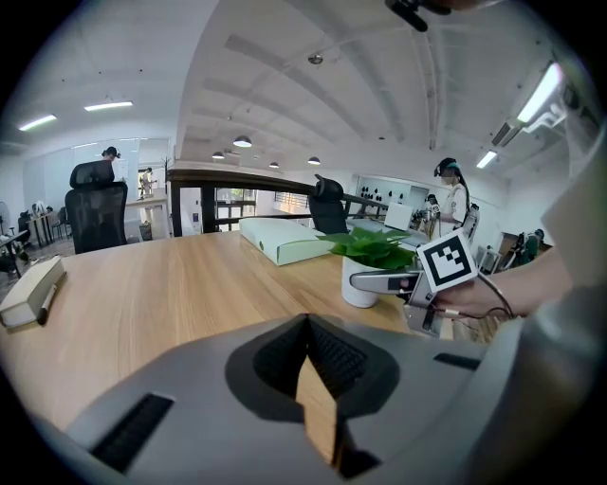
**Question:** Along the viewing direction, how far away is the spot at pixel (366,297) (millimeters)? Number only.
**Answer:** 247

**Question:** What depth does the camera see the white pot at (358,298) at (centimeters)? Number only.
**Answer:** 25.2

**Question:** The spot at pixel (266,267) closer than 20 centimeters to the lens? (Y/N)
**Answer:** N

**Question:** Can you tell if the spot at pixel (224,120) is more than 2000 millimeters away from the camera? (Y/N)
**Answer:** Y

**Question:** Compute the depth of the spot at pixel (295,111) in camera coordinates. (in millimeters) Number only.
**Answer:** 3467

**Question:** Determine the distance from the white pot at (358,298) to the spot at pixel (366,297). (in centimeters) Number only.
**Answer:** 1.4

